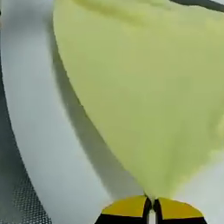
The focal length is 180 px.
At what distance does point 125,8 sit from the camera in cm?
26.4

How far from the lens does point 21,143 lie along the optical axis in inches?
7.91

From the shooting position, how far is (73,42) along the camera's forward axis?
0.784 feet

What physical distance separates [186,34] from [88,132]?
0.660ft

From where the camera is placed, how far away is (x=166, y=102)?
0.632 feet

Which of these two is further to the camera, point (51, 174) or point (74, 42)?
point (74, 42)

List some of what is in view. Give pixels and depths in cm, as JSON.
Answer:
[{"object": "yellow garment", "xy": [162, 70], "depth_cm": 21.4}]

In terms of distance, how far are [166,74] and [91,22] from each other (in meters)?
0.14

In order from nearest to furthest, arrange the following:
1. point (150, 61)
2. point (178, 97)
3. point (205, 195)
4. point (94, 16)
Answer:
point (205, 195), point (178, 97), point (150, 61), point (94, 16)

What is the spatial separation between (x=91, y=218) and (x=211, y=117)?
0.538 ft

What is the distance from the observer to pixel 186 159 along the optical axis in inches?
6.71

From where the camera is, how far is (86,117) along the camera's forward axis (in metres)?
0.21

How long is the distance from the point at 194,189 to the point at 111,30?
23.4cm

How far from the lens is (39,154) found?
194 mm

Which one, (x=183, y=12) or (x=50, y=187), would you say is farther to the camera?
(x=183, y=12)

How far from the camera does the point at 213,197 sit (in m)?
0.16

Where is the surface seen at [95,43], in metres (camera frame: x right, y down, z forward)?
(-0.025, -0.094, 0.240)

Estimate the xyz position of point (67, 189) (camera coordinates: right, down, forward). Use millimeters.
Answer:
(-49, 79, 175)
